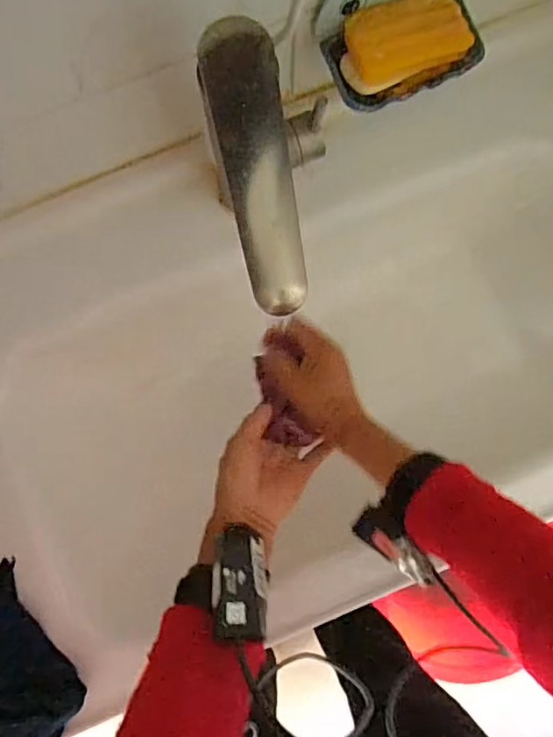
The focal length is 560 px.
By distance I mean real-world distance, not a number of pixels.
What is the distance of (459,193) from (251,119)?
0.379 metres

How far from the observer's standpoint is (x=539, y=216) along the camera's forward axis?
608 millimetres

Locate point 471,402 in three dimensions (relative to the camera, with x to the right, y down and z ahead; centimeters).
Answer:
(22.2, 3.9, 63.4)

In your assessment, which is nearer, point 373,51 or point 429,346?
point 373,51

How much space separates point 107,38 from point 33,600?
48.1cm

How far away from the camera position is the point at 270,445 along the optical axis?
506 mm

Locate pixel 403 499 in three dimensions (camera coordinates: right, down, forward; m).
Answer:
(0.096, 0.100, 0.421)

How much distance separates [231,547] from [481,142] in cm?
51.5

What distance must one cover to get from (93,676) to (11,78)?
499 mm

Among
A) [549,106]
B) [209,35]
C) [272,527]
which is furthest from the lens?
[549,106]

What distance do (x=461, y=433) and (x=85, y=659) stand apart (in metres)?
0.445

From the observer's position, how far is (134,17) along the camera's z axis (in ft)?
1.326

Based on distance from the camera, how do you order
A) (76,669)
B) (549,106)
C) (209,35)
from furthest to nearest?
(549,106), (76,669), (209,35)

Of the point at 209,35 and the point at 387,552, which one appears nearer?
the point at 209,35

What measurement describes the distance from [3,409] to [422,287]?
1.558ft

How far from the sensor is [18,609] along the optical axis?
518 millimetres

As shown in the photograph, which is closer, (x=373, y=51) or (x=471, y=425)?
(x=373, y=51)

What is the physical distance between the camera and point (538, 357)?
0.613 metres

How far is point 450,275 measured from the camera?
0.649m

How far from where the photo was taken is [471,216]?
25.04 inches

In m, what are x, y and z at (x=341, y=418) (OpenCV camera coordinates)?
(0.056, 0.043, 0.478)

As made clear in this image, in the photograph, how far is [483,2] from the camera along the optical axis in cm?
67.2

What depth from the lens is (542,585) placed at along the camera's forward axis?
31.9cm
